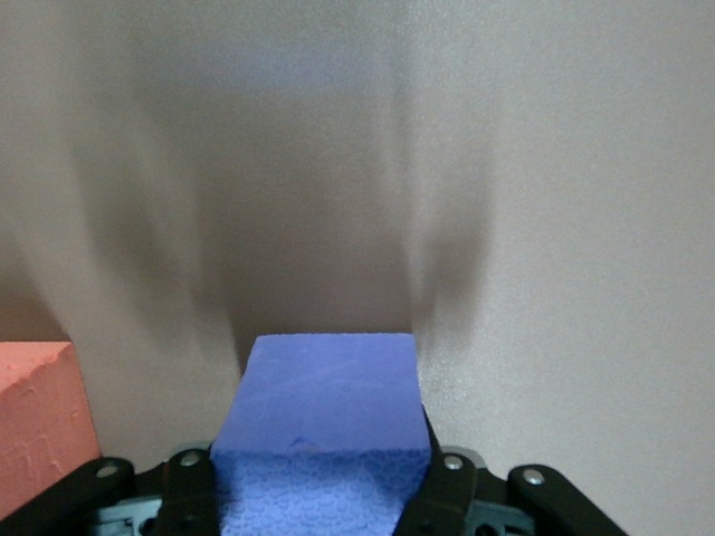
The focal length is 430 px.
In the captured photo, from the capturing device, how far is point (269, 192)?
151 millimetres

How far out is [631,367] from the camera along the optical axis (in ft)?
0.546

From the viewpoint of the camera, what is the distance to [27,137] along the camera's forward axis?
149 mm

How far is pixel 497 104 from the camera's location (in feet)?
0.460

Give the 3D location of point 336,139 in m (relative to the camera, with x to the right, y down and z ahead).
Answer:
(-0.008, -0.045, 0.145)

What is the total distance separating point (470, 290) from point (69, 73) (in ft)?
0.511

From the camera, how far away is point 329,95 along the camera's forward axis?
14.1 centimetres

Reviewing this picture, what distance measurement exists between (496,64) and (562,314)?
0.299 feet

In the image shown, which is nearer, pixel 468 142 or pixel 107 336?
pixel 468 142

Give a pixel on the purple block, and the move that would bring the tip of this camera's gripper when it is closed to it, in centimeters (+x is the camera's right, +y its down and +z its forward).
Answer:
[325, 419], offset (0.1, -2.2, -4.7)

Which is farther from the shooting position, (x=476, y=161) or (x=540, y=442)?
(x=540, y=442)

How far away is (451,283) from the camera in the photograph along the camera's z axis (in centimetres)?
15.9

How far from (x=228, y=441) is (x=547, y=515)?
77 mm

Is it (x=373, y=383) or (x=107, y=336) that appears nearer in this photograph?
(x=373, y=383)

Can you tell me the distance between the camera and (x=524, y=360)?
0.548ft

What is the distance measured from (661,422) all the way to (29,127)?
0.857 feet

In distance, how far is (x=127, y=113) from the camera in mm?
145

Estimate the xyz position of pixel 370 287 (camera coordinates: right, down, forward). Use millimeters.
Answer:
(3, 5, 160)
